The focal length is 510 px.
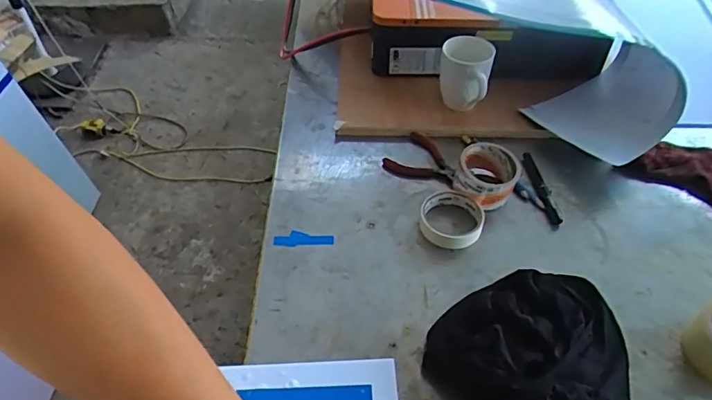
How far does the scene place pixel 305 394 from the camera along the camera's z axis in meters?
0.55

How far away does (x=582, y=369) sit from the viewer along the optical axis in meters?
0.54

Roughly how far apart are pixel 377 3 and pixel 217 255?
1.00 metres

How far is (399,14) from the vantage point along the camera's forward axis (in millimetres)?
847

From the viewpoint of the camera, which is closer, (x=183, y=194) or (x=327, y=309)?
(x=327, y=309)

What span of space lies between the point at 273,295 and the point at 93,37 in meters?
2.24

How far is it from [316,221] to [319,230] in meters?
0.02

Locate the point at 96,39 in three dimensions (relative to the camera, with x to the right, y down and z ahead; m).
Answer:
(-1.205, -0.748, 2.380)

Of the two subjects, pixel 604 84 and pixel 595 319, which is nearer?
pixel 595 319

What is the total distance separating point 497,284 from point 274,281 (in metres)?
0.28

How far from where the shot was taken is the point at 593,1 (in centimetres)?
85.4

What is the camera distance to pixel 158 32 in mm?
2351

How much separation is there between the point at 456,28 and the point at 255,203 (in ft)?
3.53

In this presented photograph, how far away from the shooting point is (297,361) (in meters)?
0.57

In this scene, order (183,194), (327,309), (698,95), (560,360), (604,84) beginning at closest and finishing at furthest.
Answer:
1. (560,360)
2. (327,309)
3. (604,84)
4. (698,95)
5. (183,194)

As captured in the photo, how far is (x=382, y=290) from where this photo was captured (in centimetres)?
64.2

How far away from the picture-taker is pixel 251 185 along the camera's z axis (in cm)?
180.0

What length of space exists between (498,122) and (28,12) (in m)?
1.93

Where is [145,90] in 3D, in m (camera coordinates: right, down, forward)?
(-0.898, -0.468, 2.182)

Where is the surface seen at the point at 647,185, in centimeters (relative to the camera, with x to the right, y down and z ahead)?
(43.6, -2.1, 76.6)

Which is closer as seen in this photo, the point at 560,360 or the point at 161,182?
the point at 560,360

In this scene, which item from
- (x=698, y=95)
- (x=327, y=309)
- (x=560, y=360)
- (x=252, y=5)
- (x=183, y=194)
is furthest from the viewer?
(x=252, y=5)

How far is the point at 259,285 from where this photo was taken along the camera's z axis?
2.150 ft
